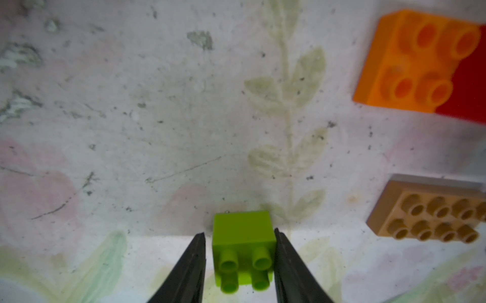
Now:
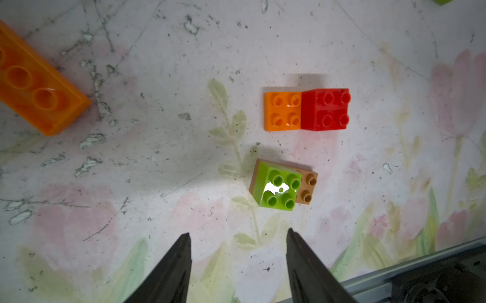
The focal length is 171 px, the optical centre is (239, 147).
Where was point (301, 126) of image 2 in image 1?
[438, 108]
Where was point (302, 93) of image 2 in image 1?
[481, 29]
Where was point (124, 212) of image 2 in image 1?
[88, 193]
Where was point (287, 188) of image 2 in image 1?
moved
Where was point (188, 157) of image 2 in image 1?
[199, 126]
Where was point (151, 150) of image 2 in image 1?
[131, 100]
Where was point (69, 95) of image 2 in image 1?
out of view
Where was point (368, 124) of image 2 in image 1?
out of view
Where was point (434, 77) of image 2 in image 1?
out of view
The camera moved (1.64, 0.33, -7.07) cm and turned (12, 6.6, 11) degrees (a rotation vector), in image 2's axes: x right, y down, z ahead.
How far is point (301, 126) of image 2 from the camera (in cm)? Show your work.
In image 1: (438, 108)
Lens distortion: small
Without the rotation = (438, 108) rotated by (-12, -6.6, -11) degrees = (384, 117)
Shift in x = 384 - 301 = 83 px
Pixels from centre = 384 - 239 = 145 px
Depth = (focal length · move right - pixels from centre · move ahead) / shift = (171 · 1.64 - 145 · (-7.07)) / 83 = (280.44 - (-1025.15)) / 83 = 1305.59 / 83 = 15.7 cm
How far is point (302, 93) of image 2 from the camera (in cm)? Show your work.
In image 1: (481, 29)
Lens distortion: small, but non-square pixels can throw off triangulation
Depth by eye ≈ 15.0 cm
